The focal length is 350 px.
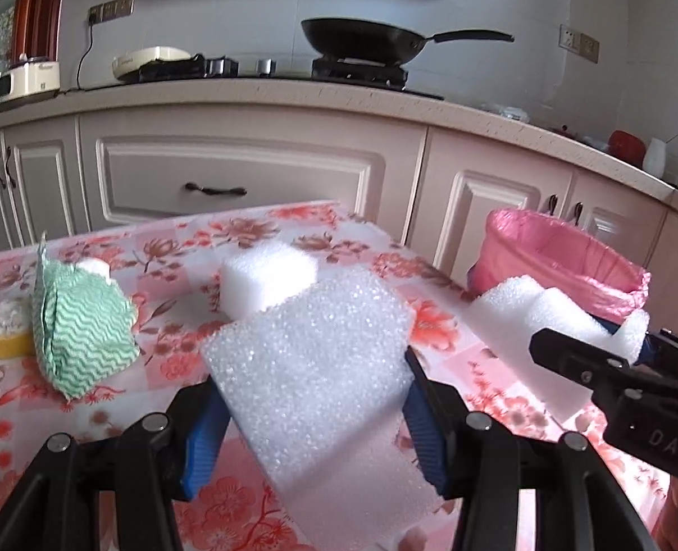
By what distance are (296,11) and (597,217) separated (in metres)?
1.029

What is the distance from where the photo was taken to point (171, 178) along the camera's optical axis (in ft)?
2.016

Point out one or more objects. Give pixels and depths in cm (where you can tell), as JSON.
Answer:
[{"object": "flat white foam slab", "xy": [319, 378], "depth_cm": 8.9}, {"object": "green zigzag cloth", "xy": [78, 322], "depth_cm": 18.9}, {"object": "black wok", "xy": [364, 39], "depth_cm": 60.9}, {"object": "yellow cupcake", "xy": [8, 331]}]

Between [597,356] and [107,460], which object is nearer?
[107,460]

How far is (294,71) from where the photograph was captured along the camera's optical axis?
980 millimetres

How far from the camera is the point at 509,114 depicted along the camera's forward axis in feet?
2.705

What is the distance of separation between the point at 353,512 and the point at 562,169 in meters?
0.637

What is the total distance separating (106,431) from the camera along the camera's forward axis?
6.86 inches

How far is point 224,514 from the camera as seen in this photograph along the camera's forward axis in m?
0.151

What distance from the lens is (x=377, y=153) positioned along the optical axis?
0.556 m

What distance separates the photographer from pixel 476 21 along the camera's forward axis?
2.697 ft

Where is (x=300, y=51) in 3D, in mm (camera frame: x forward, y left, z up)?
(944, 113, 719)

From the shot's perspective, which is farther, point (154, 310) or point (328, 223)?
point (328, 223)

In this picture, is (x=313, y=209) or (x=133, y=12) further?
(x=133, y=12)

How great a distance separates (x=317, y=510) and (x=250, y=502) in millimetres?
82

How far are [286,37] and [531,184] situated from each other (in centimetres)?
87.8

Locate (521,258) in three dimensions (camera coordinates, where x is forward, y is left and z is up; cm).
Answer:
(33.3, -19.5, 1.7)

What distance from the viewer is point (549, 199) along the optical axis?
21.60 inches
